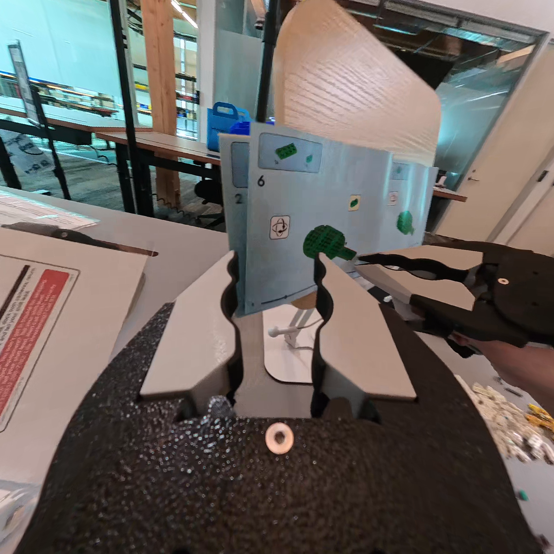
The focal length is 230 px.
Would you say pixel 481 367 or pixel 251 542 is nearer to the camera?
pixel 251 542

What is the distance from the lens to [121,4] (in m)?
2.766

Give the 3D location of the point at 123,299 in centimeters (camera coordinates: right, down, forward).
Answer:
(-13.5, 1.9, 20.5)

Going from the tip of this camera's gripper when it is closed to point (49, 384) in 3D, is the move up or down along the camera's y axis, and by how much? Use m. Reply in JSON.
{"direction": "down", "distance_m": 0.098}

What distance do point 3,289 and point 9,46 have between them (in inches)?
63.40

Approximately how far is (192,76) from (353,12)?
2306 mm

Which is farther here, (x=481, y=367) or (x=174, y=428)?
(x=481, y=367)

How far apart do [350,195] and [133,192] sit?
2279 mm

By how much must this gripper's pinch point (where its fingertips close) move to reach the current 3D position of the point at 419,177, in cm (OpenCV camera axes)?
(20.4, -12.7, 18.0)

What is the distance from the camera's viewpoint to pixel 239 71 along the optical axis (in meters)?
3.063

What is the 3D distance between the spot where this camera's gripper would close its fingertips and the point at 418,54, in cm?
149.1

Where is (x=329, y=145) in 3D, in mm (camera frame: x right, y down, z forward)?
(41, -102, 181)

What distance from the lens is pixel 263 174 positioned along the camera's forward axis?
153mm

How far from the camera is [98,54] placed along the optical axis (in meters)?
3.088

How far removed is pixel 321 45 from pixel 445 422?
8.70 inches

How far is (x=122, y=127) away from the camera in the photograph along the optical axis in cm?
177.3

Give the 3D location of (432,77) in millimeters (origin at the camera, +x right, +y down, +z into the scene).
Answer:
(755, -971, 1130)

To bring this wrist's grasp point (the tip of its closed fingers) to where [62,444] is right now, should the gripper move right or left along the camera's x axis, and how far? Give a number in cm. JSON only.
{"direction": "left", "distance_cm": 4.8}

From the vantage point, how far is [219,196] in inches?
79.56

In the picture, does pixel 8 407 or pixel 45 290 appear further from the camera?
pixel 45 290

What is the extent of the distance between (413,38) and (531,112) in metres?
1.784

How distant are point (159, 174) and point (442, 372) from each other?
290.5 centimetres

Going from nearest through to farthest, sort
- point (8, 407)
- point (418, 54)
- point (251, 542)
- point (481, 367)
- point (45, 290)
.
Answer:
1. point (251, 542)
2. point (8, 407)
3. point (45, 290)
4. point (481, 367)
5. point (418, 54)

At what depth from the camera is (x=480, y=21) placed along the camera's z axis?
2616mm

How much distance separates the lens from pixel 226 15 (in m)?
2.813

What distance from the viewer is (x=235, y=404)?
28.9 cm

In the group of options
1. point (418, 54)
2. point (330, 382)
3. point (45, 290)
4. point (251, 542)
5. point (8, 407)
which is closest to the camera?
point (251, 542)
